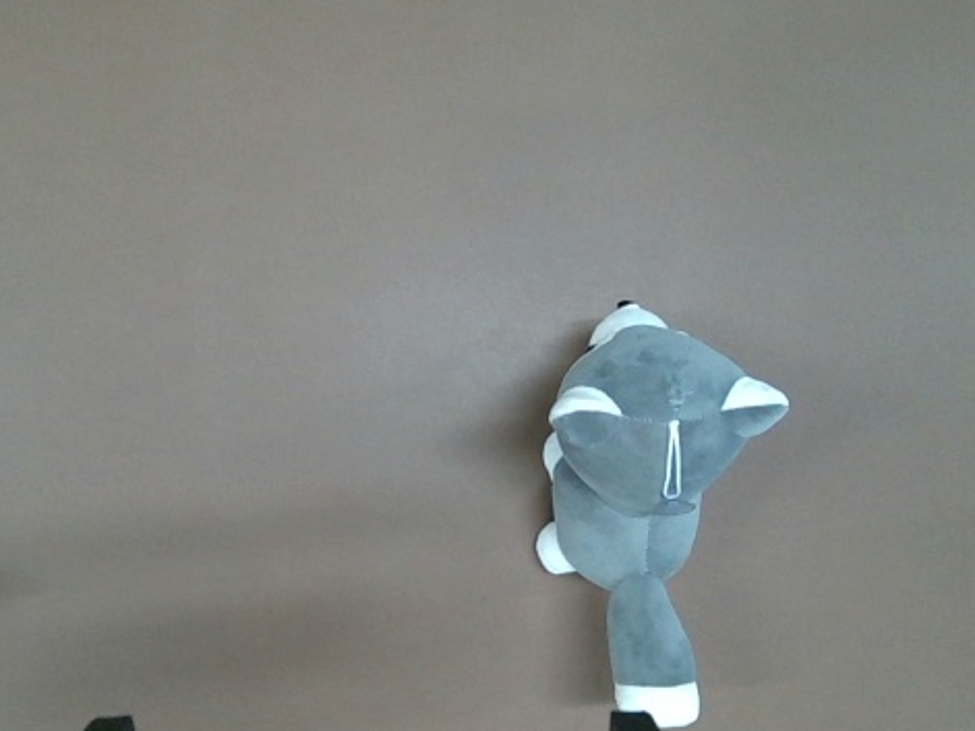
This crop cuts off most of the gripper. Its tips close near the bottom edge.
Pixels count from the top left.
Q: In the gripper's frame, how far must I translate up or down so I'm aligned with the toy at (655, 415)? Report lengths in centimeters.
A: 3.6 up
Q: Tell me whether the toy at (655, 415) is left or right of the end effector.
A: right
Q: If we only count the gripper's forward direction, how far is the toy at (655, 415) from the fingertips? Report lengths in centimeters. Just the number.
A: 30.2
